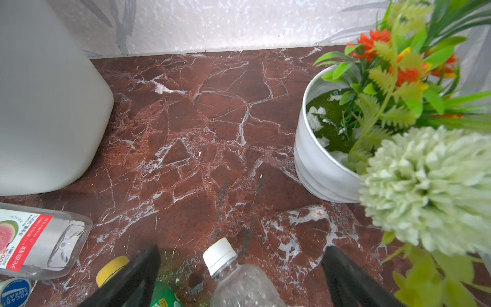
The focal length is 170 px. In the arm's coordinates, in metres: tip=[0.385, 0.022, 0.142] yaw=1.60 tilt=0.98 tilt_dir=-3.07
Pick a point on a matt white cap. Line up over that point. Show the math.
Matt white cap: pixel (220, 253)
Going straight down, the gripper lands at: (244, 256)
Gap right in the picture ≈ -0.022 m
Gap up in the picture ≈ 0.003 m
Picture right, in the arm's axes = (cos(yaw), sin(yaw)) = (cos(1.60), sin(1.60)) = (-0.029, 1.000)
Picture up, in the arm's axes = (-sin(yaw), cos(yaw)) = (-1.000, -0.029)
Move = gap right × picture right + gap up × picture up = -0.022 × (-0.029, 1.000) + 0.003 × (-1.000, -0.029) = (-0.002, -0.022) m
Goal = tip + move = (0.385, 0.022) + (-0.002, -0.022) = (0.383, 0.000) m
Length of the move = √((-0.002)² + (-0.022)²) = 0.022 m
Lined up before the move (within 0.02 m)? 0.022 ≥ 0.02, so no
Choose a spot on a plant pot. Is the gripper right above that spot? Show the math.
Plant pot: pixel (328, 179)
Going straight down, the gripper lands at: (244, 256)
Gap right in the picture ≈ 0.080 m
Gap up in the picture ≈ 0.055 m
Picture right, in the arm's axes = (cos(yaw), sin(yaw)) = (cos(1.60), sin(1.60)) = (-0.029, 1.000)
Picture up, in the arm's axes = (-sin(yaw), cos(yaw)) = (-1.000, -0.029)
Move = gap right × picture right + gap up × picture up = 0.080 × (-0.029, 1.000) + 0.055 × (-1.000, -0.029) = (-0.057, 0.078) m
Goal = tip + move = (0.385, 0.022) + (-0.057, 0.078) = (0.328, 0.100) m
Length of the move = √((-0.057)² + 0.078²) = 0.097 m
Lined up (within 0.02 m)? 0.097 ≥ 0.02, so no
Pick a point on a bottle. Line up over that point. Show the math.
Bottle: pixel (43, 236)
Going straight down, the gripper lands at: (244, 256)
Gap right in the picture ≈ -0.218 m
Gap up in the picture ≈ 0.019 m
Picture right, in the arm's axes = (cos(yaw), sin(yaw)) = (cos(1.60), sin(1.60)) = (-0.029, 1.000)
Picture up, in the arm's axes = (-sin(yaw), cos(yaw)) = (-1.000, -0.029)
Move = gap right × picture right + gap up × picture up = -0.218 × (-0.029, 1.000) + 0.019 × (-1.000, -0.029) = (-0.013, -0.219) m
Goal = tip + move = (0.385, 0.022) + (-0.013, -0.219) = (0.372, -0.197) m
Length of the move = √((-0.013)² + (-0.219)²) = 0.219 m
Lined up before the move (within 0.02 m)? 0.219 ≥ 0.02, so no
